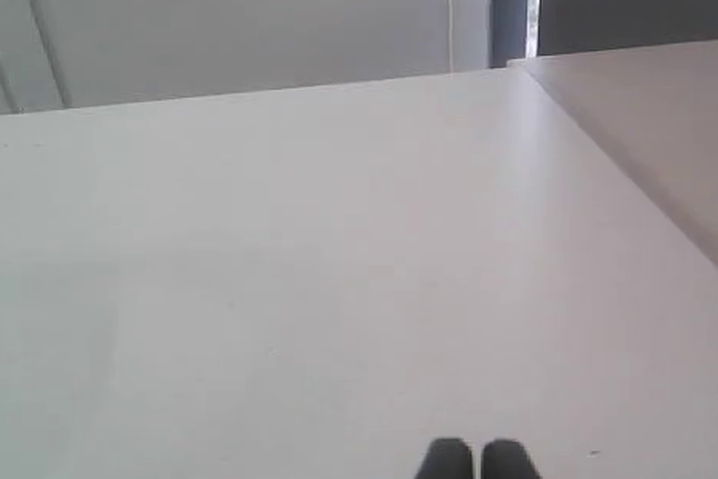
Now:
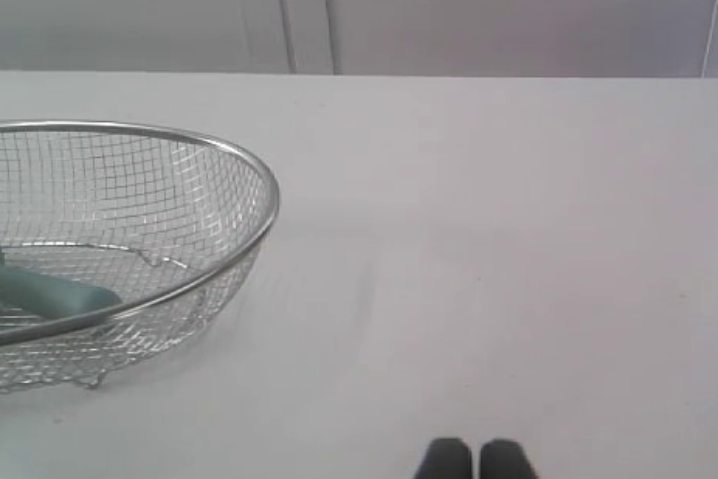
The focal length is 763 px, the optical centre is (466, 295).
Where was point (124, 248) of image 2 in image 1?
out of view
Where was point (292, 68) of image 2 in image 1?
[12, 111]
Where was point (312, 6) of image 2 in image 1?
[24, 38]
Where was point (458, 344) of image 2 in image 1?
[216, 384]
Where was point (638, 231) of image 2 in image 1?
[393, 235]
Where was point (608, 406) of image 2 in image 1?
[377, 417]
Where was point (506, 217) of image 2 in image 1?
[258, 241]
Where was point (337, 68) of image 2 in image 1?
[66, 102]
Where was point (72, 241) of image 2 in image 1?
out of view
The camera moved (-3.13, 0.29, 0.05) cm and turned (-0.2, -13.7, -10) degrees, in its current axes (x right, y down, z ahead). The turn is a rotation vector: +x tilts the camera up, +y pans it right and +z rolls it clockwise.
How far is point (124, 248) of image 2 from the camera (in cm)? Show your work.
In image 1: out of view, so can't triangulate
Estimated depth ≈ 45.2 cm
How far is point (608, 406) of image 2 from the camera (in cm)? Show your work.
In image 1: (377, 417)
Lens distortion: small
With the camera's turn undone = (377, 417) rotated by (0.2, 13.7, 10) degrees = (540, 413)
Shift in x = 540 - 608 = -68 px
Pixels from centre = 540 - 466 = 74 px
Depth = (focal length × move right - pixels from centre × move ahead) / shift = (763 × (-3.13) - 74 × 0.05) / (-68) = (-2388.19 - 3.7) / (-68) = -2391.89 / (-68) = 35.2 cm
